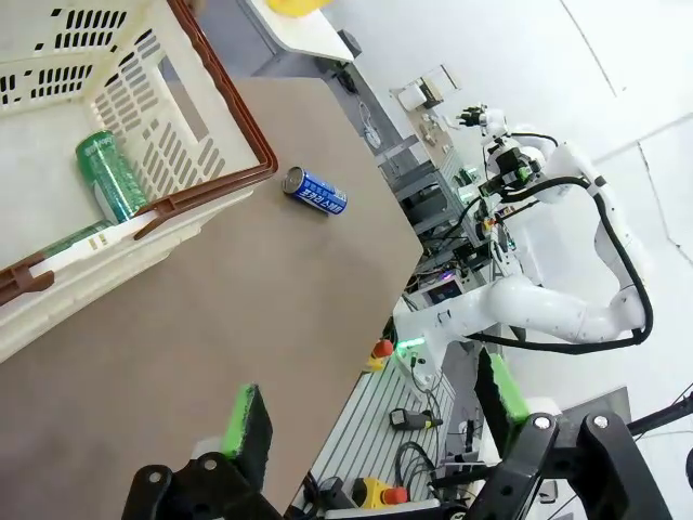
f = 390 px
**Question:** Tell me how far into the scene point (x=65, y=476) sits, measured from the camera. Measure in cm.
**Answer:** approx. 25.0 cm

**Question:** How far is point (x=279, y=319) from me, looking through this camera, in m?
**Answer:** approx. 0.567 m

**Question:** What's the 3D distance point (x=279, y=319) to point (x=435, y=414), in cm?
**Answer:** approx. 73.2 cm

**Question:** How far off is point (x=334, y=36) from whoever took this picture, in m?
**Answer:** approx. 1.339 m

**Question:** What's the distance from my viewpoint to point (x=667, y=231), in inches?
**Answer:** approx. 112.7 in

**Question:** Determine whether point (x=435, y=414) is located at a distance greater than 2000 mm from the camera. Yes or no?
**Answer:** no

